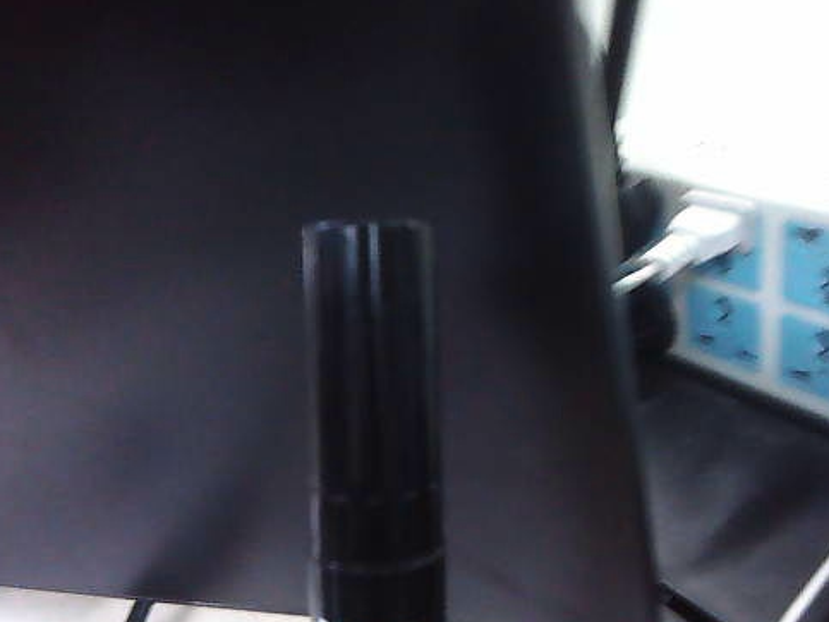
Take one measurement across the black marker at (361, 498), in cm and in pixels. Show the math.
True span ≈ 1.4 cm
Edge pixels: (312, 500), (440, 497)
Span in the image = √((440 − 312)² + (500 − 497)²) = 128 px
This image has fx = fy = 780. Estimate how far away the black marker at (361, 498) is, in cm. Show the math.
Distance = focal length × true span / span in the image = 780 × 1.4 / 128 = 8.5 cm
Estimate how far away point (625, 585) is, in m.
0.17
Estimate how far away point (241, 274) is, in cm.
14.5
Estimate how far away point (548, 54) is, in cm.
10.7
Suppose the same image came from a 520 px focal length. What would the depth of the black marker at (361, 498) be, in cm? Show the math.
Distance = focal length × true span / span in the image = 520 × 1.4 / 128 = 5.7 cm
